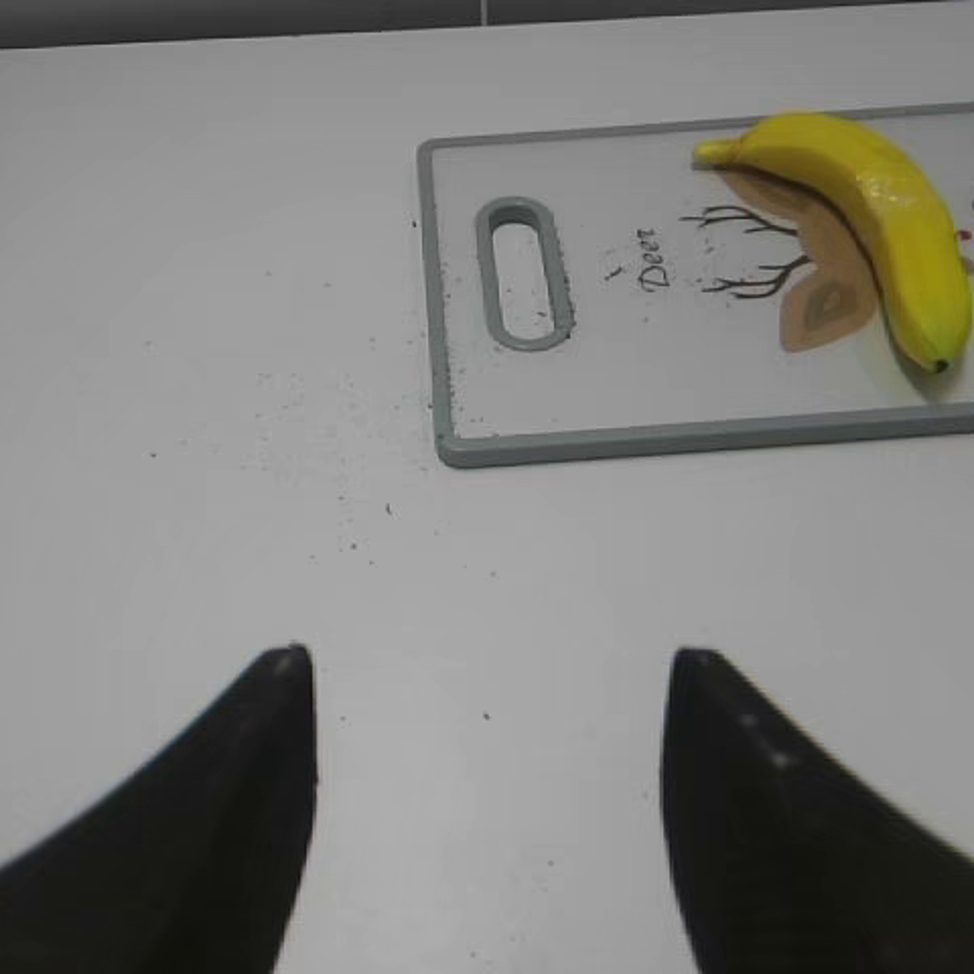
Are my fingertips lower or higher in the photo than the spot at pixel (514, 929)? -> higher
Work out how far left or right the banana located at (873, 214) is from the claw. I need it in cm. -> 17.6 centimetres right
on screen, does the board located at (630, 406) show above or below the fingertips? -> above
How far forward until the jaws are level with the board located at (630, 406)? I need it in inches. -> 12.0 inches
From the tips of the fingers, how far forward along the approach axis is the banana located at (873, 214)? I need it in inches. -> 14.2 inches
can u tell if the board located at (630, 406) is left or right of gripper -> right
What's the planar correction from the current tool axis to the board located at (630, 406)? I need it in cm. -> 6.4 centimetres right and 5.5 centimetres down
